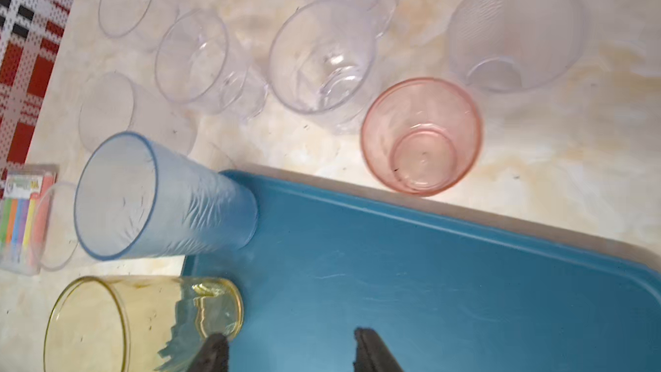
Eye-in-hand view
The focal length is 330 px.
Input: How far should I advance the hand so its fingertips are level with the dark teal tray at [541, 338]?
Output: 9.6 centimetres
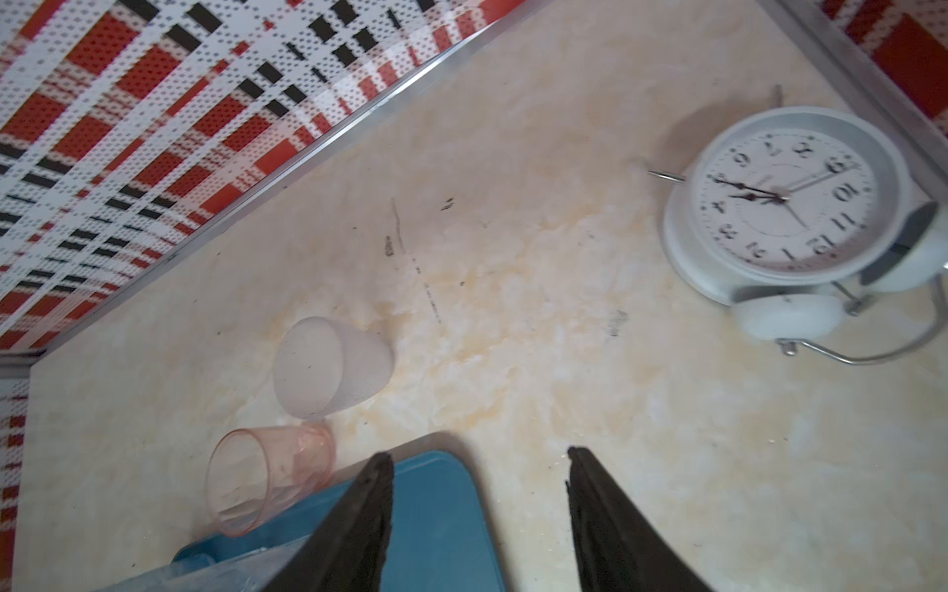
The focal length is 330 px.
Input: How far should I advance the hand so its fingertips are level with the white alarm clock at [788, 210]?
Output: 13.6 centimetres
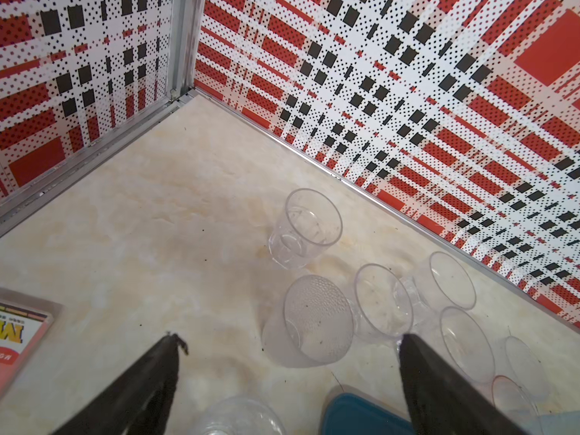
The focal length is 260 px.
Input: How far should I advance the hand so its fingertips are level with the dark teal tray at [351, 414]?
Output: 10.2 centimetres
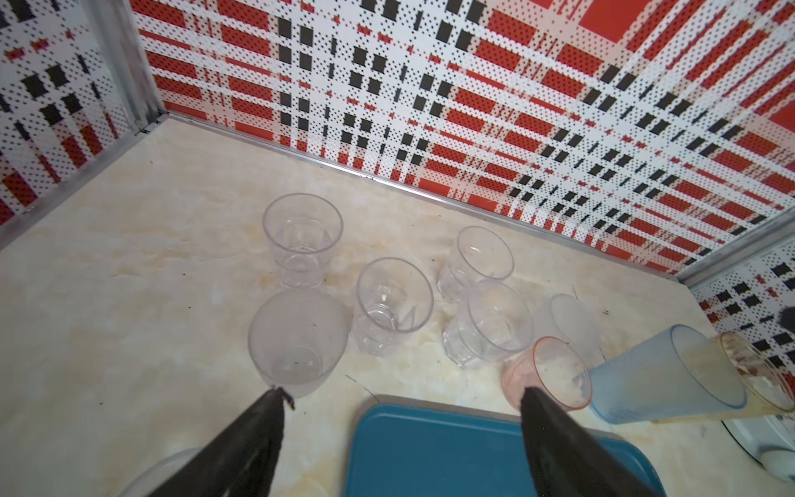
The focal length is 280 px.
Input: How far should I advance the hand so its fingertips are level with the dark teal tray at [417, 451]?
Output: 10.5 centimetres
